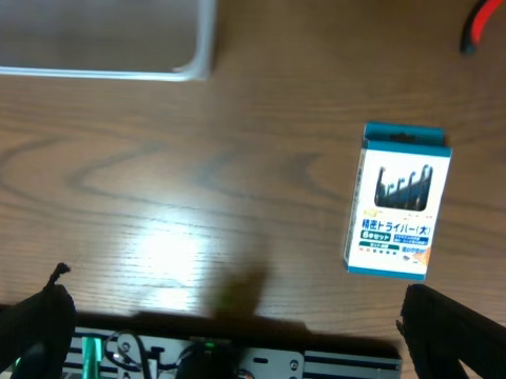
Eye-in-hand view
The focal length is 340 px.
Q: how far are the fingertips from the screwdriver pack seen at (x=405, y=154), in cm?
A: 27.8 cm.
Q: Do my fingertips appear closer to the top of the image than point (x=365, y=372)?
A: Yes.
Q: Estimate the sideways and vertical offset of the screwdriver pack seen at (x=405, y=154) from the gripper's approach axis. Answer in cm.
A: Right 15.5 cm and down 3.1 cm.
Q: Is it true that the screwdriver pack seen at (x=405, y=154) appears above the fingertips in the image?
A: Yes.
